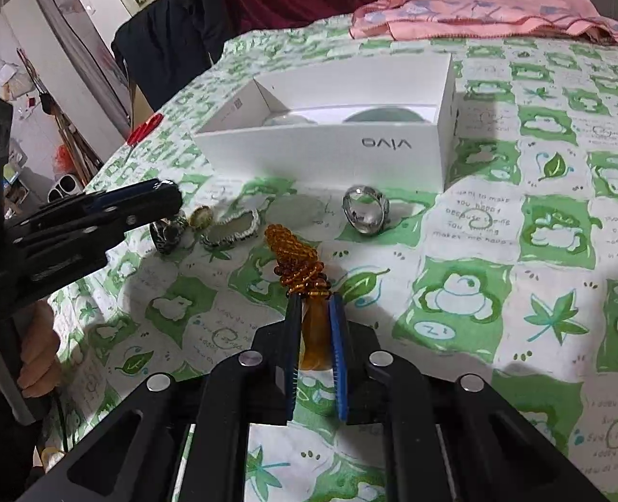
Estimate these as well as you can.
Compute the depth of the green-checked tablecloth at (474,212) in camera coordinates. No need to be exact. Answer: roughly 5 inches
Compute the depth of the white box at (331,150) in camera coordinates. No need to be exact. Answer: roughly 6 inches
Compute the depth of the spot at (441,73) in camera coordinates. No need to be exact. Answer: roughly 6 inches
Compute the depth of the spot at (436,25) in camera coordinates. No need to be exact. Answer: roughly 10 inches
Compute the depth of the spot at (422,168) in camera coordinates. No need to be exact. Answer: roughly 6 inches
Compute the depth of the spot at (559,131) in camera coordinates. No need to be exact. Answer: roughly 5 inches
